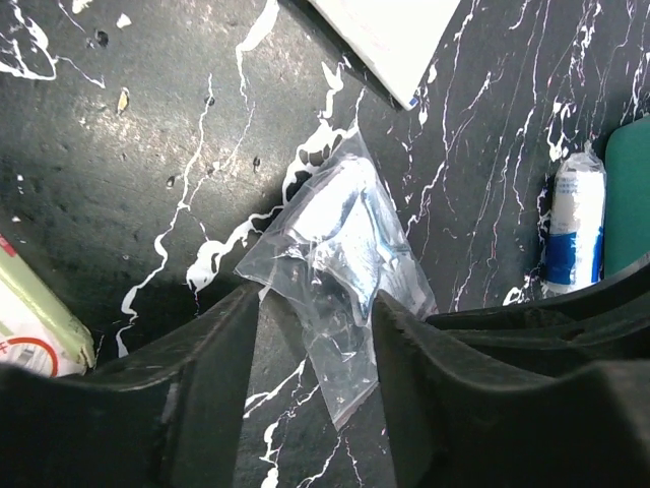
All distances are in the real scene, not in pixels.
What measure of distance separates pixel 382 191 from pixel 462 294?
0.332 feet

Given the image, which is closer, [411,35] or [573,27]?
[411,35]

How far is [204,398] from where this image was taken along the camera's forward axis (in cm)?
8.5

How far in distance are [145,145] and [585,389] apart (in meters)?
0.137

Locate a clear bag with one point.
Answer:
(340, 255)

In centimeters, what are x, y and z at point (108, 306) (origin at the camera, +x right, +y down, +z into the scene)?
(-7.2, 2.1, 13.6)

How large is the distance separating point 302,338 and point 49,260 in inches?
4.08

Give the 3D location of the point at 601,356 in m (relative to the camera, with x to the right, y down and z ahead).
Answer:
(0.098, 0.038, 0.136)

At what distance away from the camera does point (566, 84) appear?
27.0 cm

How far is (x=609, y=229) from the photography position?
32.6 centimetres

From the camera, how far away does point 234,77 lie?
147 millimetres

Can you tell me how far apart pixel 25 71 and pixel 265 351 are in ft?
0.422

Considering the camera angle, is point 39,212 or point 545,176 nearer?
point 39,212

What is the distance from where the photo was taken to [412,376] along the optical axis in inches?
3.42

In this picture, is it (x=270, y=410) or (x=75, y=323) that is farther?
(x=270, y=410)

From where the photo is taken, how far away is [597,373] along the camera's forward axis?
35 millimetres

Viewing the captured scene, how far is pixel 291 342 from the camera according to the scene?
7.06 inches

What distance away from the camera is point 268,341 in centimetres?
17.3
